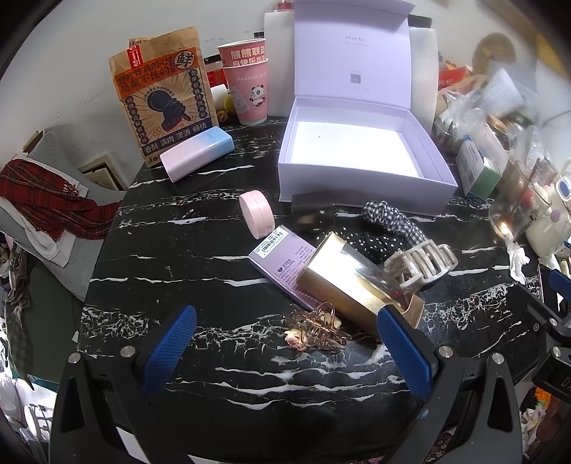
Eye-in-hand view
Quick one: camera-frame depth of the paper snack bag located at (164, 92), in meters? roughly 0.258 meters
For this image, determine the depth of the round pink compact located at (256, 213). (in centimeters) roughly 21.0 centimeters
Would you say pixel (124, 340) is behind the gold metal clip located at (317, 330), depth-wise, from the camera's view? yep
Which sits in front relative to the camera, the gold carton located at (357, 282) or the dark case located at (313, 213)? the gold carton
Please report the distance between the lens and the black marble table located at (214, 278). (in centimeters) roughly 22.1 centimeters
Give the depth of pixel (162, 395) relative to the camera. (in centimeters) roughly 15.2 centimeters
